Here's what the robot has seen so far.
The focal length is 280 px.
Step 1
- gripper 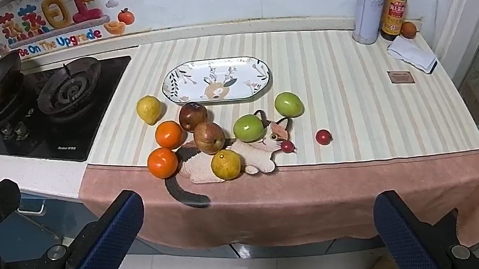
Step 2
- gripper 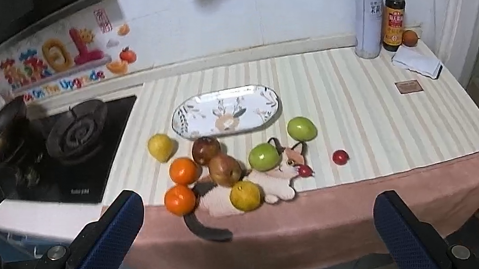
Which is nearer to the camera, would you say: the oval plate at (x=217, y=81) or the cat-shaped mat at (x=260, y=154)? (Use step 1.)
The cat-shaped mat
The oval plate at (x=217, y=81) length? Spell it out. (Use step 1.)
Twenty-nine centimetres
